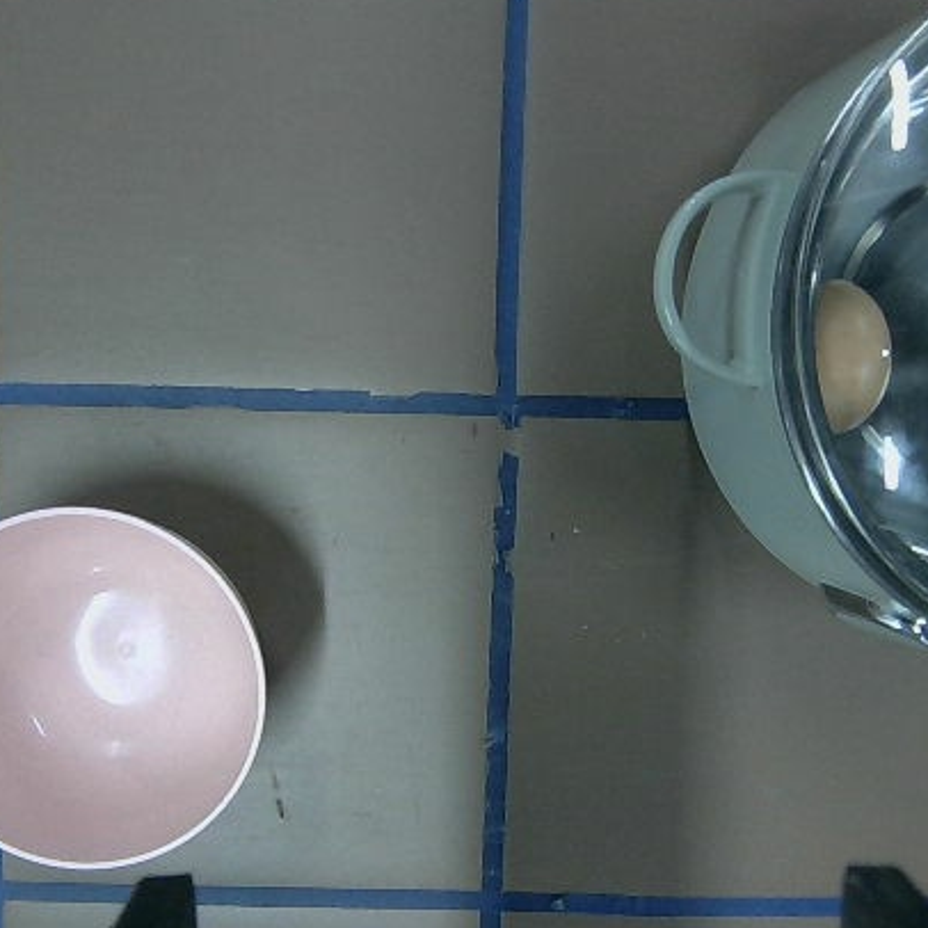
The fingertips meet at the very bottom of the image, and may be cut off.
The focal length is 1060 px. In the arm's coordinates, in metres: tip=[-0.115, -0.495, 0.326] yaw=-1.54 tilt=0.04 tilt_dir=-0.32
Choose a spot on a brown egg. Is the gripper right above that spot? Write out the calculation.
Brown egg: pixel (851, 332)
Going straight down, the gripper lands at: (453, 587)
Offset right in the image ≈ 0.150 m
Offset up in the image ≈ 0.105 m
Image right, in the arm's axes = (cos(yaw), sin(yaw)) = (cos(-1.54), sin(-1.54)) = (0.031, -1.000)
Image up, in the arm's axes = (-sin(yaw), cos(yaw)) = (1.000, 0.031)
Move = offset right × image right + offset up × image up = 0.150 × (0.031, -1.000) + 0.105 × (1.000, 0.031) = (0.110, -0.147) m
Goal = tip + move = (-0.115, -0.495) + (0.110, -0.147) = (-0.005, -0.642) m
Distance to move = √(0.110² + (-0.147)²) = 0.184 m
Lined up (within 0.02 m)? 0.184 ≥ 0.02, so no
